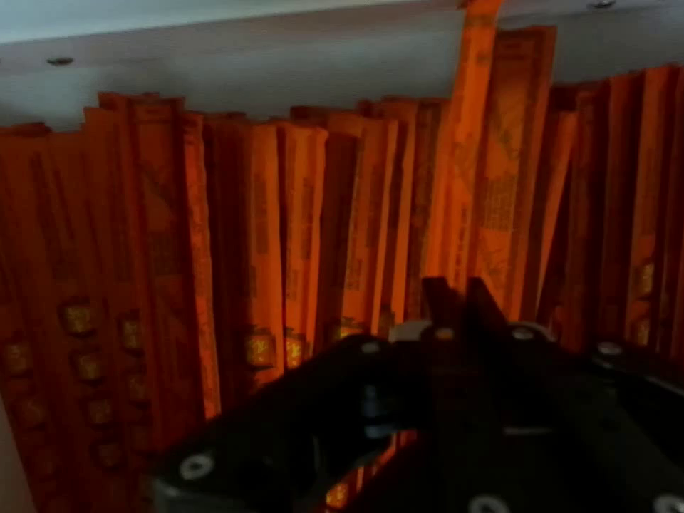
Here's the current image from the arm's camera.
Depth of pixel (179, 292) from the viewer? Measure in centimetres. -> Roughly 22.0 cm.
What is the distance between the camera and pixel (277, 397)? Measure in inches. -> Roughly 4.0 in.
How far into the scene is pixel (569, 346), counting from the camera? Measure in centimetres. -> Roughly 21.4 cm.
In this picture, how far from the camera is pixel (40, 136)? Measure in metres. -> Roughly 0.217 m.
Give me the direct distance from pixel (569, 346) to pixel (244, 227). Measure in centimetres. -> Roughly 14.2 cm.
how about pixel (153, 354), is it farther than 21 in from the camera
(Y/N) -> N.
